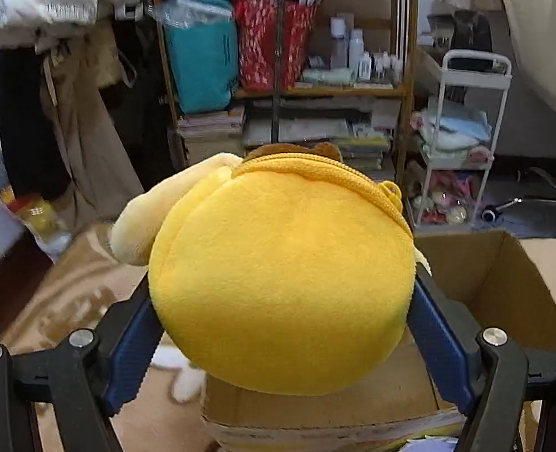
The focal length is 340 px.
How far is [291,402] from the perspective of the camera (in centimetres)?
26.6

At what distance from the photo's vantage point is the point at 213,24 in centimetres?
71.3

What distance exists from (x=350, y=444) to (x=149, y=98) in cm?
106.5

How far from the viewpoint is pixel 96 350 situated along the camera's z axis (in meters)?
0.07

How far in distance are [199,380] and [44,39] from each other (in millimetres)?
789

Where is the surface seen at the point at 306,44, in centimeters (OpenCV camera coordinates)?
(7.6, -48.3, 82.6)

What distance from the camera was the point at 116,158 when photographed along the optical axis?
2.998ft

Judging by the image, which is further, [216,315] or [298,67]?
[298,67]

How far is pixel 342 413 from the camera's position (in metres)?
0.25

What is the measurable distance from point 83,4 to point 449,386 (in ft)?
2.52

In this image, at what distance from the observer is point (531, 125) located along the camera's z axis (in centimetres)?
107.5

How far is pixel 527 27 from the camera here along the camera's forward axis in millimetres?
594

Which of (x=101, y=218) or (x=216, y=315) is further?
(x=101, y=218)

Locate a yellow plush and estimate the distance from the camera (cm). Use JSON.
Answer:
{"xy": [282, 287], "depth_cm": 8.9}

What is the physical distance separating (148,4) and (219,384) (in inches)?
34.22

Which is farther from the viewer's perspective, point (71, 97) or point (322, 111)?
point (322, 111)

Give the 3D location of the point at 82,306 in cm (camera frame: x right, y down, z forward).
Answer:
(-23.4, 10.5, 35.9)

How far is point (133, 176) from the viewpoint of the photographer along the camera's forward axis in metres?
0.96
